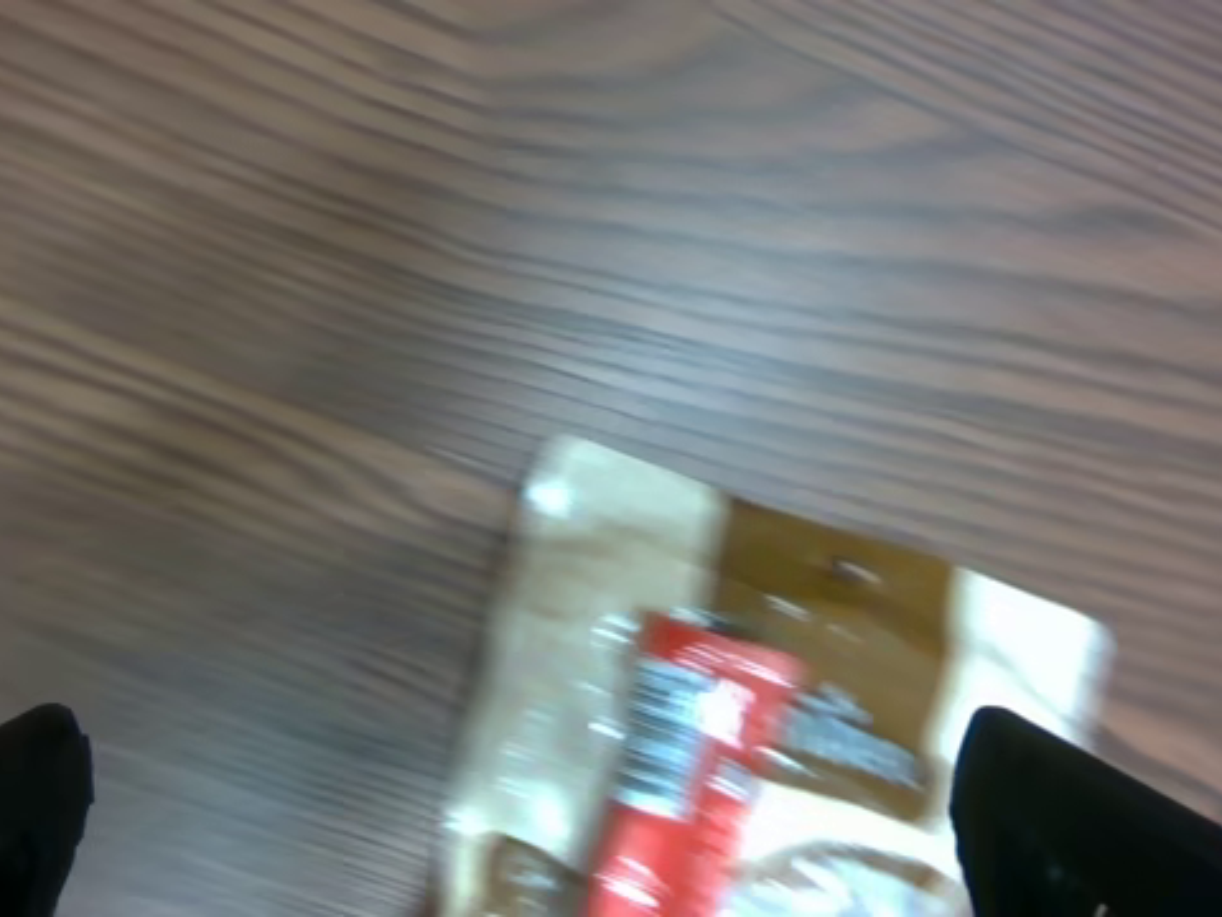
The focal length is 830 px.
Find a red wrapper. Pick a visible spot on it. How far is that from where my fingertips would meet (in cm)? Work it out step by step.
Where the fingertips would meet: at (502, 753), depth ≈ 9.5 cm
Red wrapper: at (714, 686), depth ≈ 18.0 cm
Ahead = object depth - fingertip depth = 18.0 - 9.5 = 8.5 cm
Right of the fingertips ≈ 4.5 cm
Down from the fingertips ≈ 1.5 cm
Total distance = √(ahead² + right² + down²) = √(8.5² + 4.5² + 1.5²) = 9.7 cm
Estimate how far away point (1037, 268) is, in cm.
20.6
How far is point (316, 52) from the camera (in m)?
0.192
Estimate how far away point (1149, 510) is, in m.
0.214
